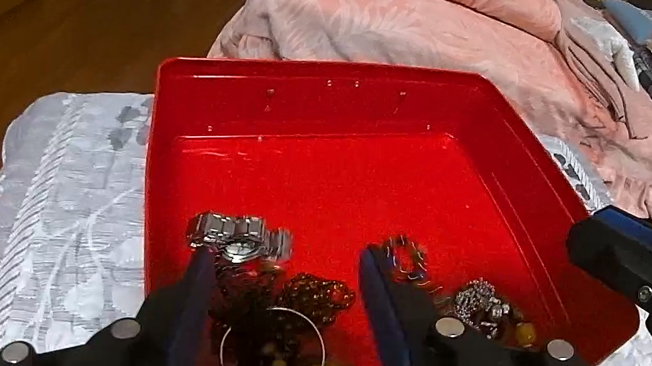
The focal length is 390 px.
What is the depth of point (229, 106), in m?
0.26
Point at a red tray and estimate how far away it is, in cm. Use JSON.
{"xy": [347, 155], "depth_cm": 28.7}
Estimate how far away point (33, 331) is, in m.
0.15
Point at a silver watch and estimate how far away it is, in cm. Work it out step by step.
Position in the image: (239, 238)
Edges: (187, 234), (291, 245)
Span in pixels = sqrt((291 - 187)^2 + (245 - 234)^2) = 105 px
Actual span: about 5.8 cm
Distance = focal length * actual span / span in pixels = 390 * 5.8 / 105 = 21.5 cm
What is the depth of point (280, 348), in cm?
15.9
